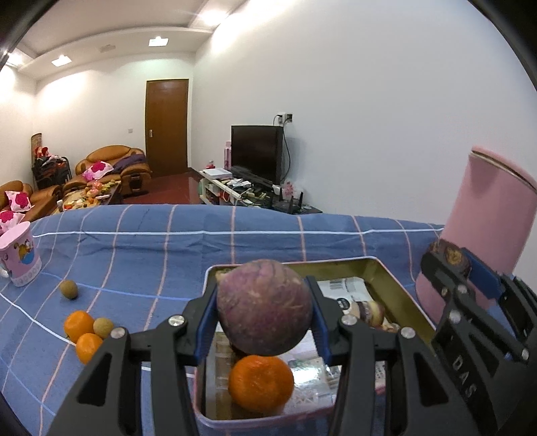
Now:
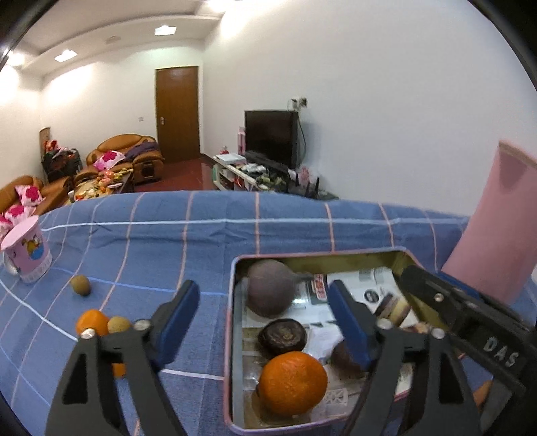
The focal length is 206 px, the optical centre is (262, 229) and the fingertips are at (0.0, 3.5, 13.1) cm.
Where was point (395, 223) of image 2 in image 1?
[367, 234]
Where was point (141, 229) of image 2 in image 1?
[126, 239]
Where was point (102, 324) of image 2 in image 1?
[88, 324]
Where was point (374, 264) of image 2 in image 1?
[345, 273]
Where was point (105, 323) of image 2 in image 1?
[92, 323]
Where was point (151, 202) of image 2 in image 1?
[136, 214]
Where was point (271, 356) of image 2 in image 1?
[239, 357]
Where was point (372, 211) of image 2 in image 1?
[344, 223]
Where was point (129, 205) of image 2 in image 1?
[115, 216]
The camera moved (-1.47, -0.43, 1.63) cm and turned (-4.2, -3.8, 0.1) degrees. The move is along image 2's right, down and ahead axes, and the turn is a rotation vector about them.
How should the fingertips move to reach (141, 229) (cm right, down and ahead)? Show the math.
In image 1: (126, 239)
Lens distortion: too large to triangulate
Depth ≈ 24.6 cm
Right of the camera ≈ -16.4 cm
Down from the camera ≈ 0.0 cm
From the fingertips = (right, down, depth) − fingertips = (-16.4, 0.0, 24.6) − (0.0, 3.5, 13.1) = (-16.4, -3.5, 11.5) cm
Between the fingers? no
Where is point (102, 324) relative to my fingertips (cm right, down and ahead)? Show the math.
In image 1: (88, 324)
Lens distortion: too large to triangulate
Depth ≈ 13.2 cm
Right of the camera ≈ -14.9 cm
Down from the camera ≈ 8.8 cm
From the fingertips = (right, down, depth) − fingertips = (-14.9, 8.8, 13.2) − (0.0, 3.5, 13.1) = (-14.9, 5.3, 0.1) cm
Between the fingers? no
